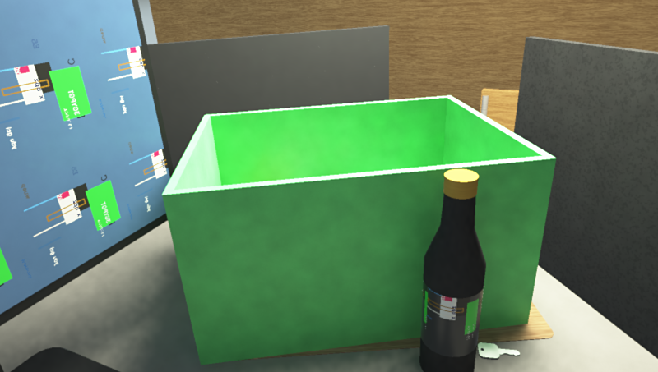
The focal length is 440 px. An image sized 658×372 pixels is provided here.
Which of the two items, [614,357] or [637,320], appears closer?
[614,357]

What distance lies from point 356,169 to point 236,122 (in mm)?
214

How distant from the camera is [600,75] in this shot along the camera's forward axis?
0.840 metres

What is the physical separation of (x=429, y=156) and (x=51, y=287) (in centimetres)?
57.4

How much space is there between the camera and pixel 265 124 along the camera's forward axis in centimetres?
70.6

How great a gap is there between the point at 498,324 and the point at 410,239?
178mm

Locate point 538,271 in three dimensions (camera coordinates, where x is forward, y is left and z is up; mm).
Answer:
(649, -306, -125)

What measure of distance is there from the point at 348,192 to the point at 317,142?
29.4 centimetres

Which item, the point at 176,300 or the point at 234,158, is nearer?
the point at 176,300

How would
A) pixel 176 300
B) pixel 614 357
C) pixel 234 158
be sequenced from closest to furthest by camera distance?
pixel 614 357, pixel 176 300, pixel 234 158

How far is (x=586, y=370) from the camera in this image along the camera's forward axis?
48.3 cm

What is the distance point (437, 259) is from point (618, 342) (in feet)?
0.905

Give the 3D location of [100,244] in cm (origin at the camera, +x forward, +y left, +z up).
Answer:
(49.5, 25.5, -6.5)

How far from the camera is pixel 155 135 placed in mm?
545

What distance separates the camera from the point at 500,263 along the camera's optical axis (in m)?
0.508

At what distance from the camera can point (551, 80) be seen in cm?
96.1

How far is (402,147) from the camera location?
2.462ft

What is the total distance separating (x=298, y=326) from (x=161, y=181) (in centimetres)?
25.1

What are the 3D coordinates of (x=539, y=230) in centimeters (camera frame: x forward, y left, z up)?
(49.6, -23.6, -5.0)

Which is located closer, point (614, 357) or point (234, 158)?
point (614, 357)

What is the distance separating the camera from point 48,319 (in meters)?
0.607

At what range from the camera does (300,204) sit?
0.448 metres

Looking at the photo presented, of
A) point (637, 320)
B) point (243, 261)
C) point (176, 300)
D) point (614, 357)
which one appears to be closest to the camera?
point (243, 261)
